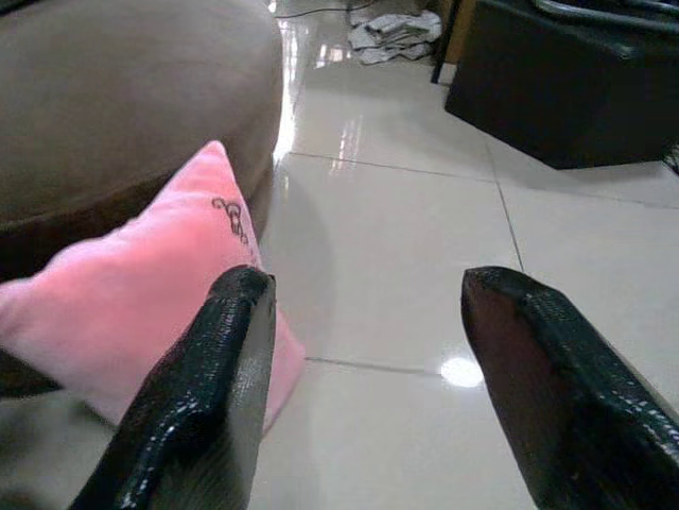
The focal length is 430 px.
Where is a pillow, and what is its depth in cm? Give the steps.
Pixel: (138, 296)
Edge pixels: (37, 369), (250, 224)
Size in pixels = sqrt((250 - 37)**2 + (369 - 224)**2) = 258 px
Actual size ~ 23.2 cm
Distance from the camera = focal length * actual size / size in pixels = 430 * 23.2 / 258 = 38.7 cm
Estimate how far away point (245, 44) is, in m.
0.578
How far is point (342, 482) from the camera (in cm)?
57.9
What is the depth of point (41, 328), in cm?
33.5
